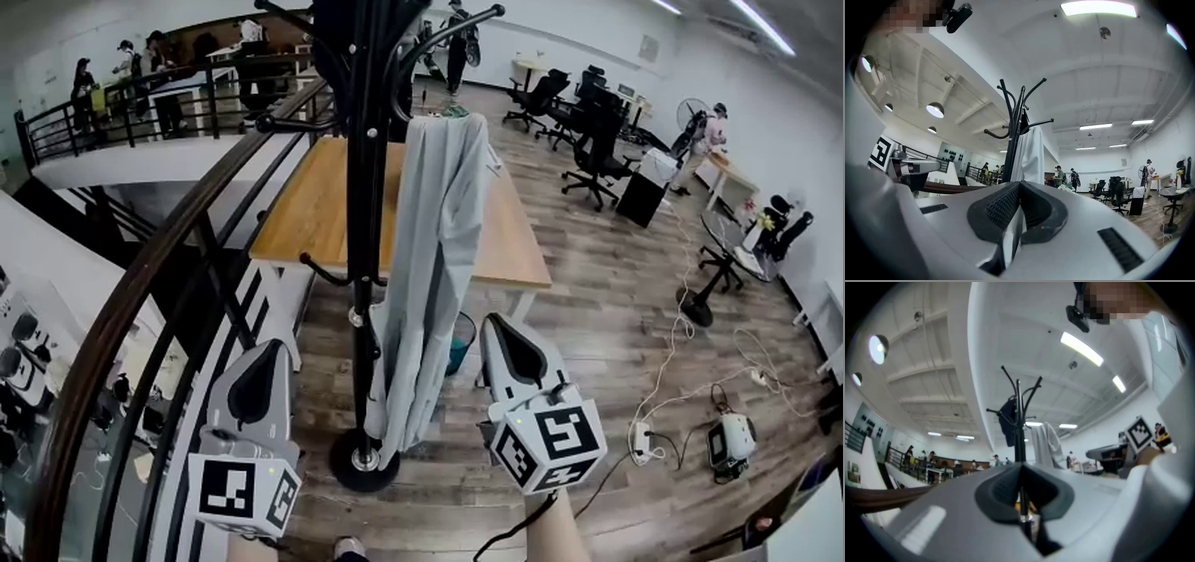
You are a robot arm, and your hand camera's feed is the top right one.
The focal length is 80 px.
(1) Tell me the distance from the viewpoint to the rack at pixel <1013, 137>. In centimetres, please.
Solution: 34.5 cm
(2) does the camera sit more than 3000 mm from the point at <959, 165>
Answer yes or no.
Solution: Yes
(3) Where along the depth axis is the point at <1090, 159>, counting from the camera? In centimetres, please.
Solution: 452.5 cm
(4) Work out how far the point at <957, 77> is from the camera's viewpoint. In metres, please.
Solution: 1.757 m
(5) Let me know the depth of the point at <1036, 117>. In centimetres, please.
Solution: 222.8 cm
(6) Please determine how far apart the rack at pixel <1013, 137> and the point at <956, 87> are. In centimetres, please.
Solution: 378.5 cm
